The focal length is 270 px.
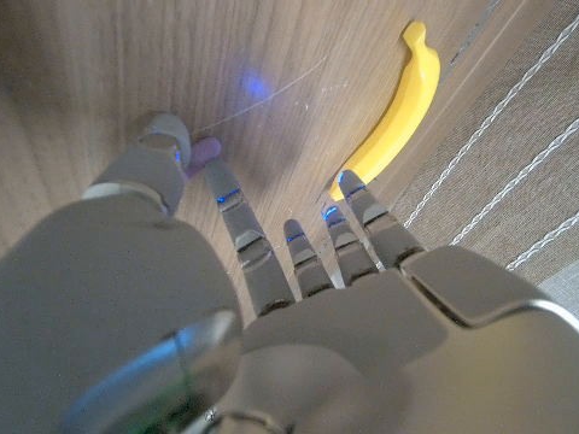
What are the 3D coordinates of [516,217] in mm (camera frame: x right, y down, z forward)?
(443, 1, 484)

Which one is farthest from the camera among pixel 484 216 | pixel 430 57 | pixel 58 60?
pixel 484 216

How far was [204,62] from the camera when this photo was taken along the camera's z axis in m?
0.123

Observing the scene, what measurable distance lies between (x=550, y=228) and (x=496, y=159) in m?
0.149

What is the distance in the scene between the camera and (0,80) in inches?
3.54

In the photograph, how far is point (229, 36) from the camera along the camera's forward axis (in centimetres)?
12.1

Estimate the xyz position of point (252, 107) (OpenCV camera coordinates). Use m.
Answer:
(-0.020, -0.057, 0.157)

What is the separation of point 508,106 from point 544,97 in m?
0.051

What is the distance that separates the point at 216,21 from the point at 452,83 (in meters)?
0.352

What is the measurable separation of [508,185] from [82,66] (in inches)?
24.63

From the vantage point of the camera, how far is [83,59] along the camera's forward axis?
0.321 feet

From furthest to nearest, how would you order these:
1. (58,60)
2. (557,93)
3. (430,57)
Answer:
1. (557,93)
2. (430,57)
3. (58,60)

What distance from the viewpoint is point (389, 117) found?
10.43 inches

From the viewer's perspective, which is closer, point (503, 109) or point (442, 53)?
point (442, 53)

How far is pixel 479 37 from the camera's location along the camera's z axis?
0.963 ft

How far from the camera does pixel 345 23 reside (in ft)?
0.510

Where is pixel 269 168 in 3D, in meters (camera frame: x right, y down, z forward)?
(-0.014, -0.034, 0.211)

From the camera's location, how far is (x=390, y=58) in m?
0.209

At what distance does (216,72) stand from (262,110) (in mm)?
38

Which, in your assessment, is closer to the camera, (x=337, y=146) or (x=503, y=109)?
(x=337, y=146)

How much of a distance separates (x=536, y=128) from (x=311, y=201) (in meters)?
0.448

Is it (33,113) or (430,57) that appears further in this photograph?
(430,57)

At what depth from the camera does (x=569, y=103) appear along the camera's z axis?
407 mm
